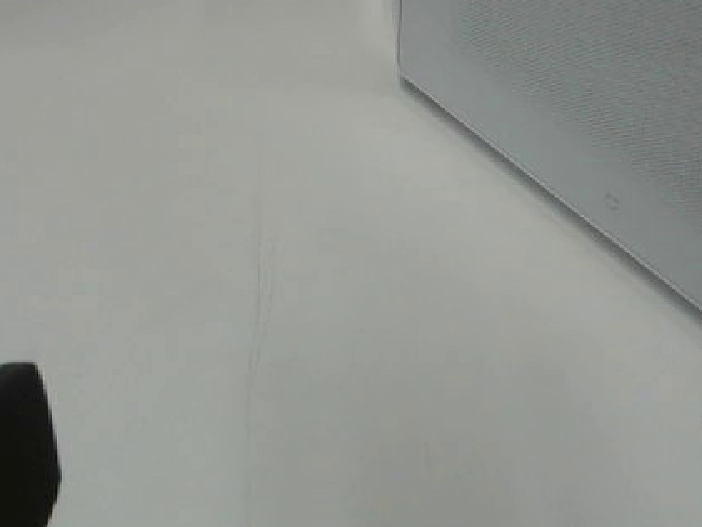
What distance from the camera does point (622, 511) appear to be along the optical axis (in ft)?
1.163

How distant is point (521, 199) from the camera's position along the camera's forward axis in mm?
462

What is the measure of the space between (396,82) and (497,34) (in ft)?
0.361

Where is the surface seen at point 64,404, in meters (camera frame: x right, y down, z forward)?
(-0.133, 0.065, 0.397)

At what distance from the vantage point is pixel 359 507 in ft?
1.185

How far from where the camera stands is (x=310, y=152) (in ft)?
1.608

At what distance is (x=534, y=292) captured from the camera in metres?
0.423

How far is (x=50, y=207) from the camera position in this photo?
472 millimetres

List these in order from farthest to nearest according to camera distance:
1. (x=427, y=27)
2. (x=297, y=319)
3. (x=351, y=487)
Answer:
(x=427, y=27) > (x=297, y=319) > (x=351, y=487)

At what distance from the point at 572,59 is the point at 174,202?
23.2cm

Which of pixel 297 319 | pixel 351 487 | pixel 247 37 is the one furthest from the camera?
pixel 247 37

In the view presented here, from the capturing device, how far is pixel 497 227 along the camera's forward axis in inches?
17.73

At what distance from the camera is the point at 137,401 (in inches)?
15.61

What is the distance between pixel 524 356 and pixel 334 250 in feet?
0.378

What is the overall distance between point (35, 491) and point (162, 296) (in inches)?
12.52

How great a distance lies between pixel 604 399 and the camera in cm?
38.5

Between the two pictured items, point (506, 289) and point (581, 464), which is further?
point (506, 289)

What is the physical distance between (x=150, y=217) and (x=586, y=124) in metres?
0.241

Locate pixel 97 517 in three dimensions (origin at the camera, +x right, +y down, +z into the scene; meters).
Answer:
(-0.106, 0.107, 0.364)

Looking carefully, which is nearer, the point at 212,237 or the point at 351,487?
the point at 351,487

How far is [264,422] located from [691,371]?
203 millimetres

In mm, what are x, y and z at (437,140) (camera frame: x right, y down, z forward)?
(53, -74, 493)
